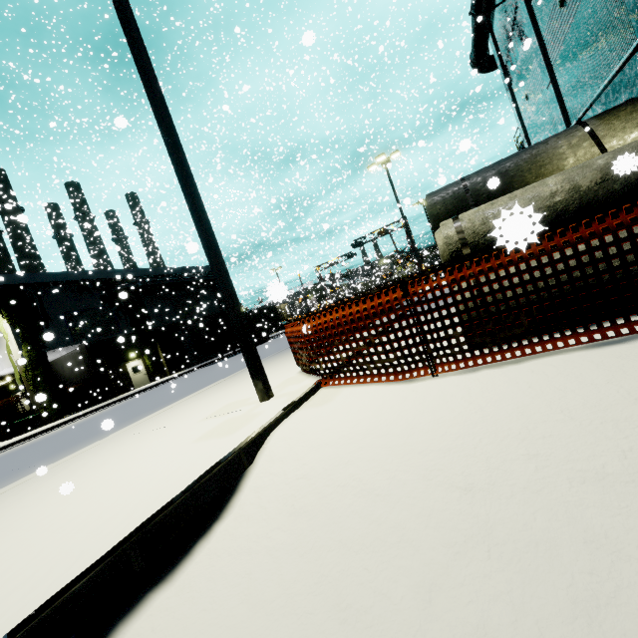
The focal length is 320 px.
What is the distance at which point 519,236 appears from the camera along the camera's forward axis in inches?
49.6

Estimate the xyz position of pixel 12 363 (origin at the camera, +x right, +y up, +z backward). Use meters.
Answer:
(-22.31, -3.23, -23.22)

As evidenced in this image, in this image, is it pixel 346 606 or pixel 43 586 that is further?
pixel 43 586

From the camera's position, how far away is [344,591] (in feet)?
5.68

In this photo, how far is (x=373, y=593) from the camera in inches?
64.9

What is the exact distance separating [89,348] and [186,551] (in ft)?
93.5

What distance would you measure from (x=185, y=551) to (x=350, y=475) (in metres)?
1.60

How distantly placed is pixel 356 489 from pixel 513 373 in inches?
76.6

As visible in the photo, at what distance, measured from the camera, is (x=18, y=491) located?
4.99 meters

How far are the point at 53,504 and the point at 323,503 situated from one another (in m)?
3.40

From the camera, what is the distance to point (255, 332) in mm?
32875

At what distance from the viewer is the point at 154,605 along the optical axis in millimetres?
2201

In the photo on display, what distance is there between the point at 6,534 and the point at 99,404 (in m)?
25.9

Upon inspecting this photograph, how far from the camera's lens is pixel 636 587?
123 centimetres

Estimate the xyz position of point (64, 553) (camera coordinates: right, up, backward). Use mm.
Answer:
(-1903, -1754, -2383)

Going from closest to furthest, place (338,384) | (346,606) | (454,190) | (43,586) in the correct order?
(346,606), (43,586), (338,384), (454,190)

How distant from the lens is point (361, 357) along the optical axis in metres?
4.37

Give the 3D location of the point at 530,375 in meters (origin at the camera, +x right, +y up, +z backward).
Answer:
(1.92, -0.51, -2.88)

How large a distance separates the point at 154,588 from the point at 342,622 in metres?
1.62

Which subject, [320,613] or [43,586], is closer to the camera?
[320,613]

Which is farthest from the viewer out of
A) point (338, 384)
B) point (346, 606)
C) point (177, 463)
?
point (338, 384)

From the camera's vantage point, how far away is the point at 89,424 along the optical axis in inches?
577

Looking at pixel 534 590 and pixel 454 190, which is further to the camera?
pixel 454 190
